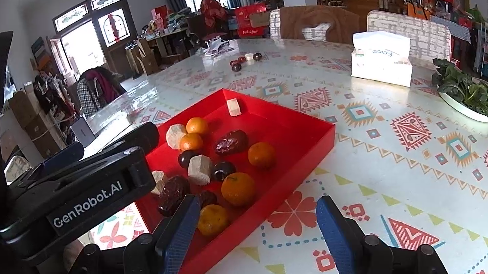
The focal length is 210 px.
longest side of the date @ [231, 142]: 2 in
sensor-to-date @ [231, 142] distance: 11 in
nearer of the tissue box @ [381, 60] and the mandarin @ [238, 188]: the mandarin
the tray @ [294, 134] depth (from camera): 11 in
the date @ [231, 142] width, estimated: 1 in
